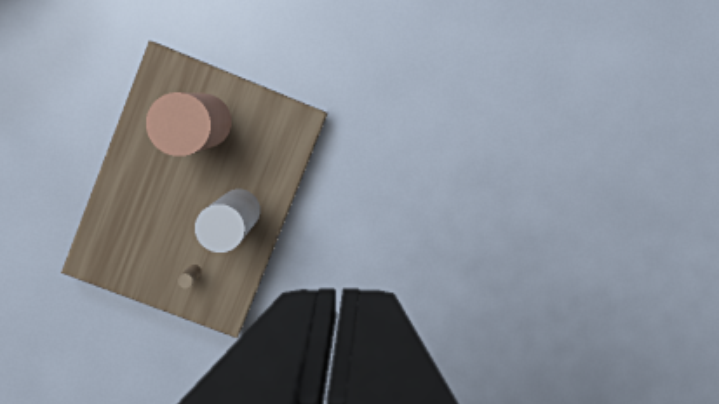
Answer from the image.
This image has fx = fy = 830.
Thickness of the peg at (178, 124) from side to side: 0.017 meters
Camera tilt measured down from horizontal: 83 deg
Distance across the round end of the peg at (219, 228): 0.013 meters
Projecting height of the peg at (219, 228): 0.039 meters
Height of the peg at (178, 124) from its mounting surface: 0.039 meters
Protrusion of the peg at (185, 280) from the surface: 0.014 meters
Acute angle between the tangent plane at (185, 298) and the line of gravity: 90 deg
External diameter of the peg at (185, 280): 0.004 meters
